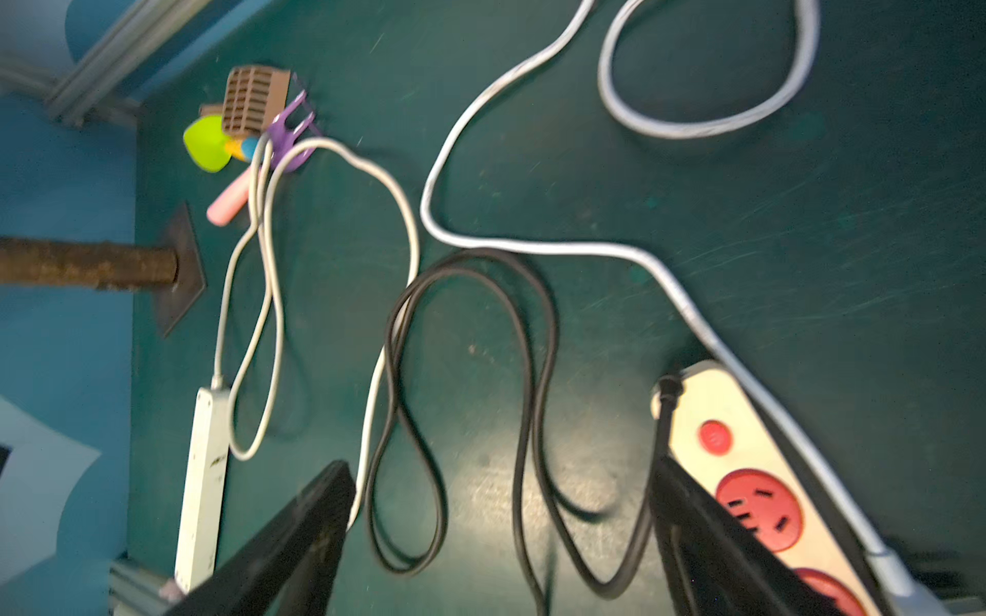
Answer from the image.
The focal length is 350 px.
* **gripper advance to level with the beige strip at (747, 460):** 2.4 inches
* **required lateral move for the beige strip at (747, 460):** Right
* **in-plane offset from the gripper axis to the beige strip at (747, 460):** Right by 5.1 inches; down by 2.6 inches
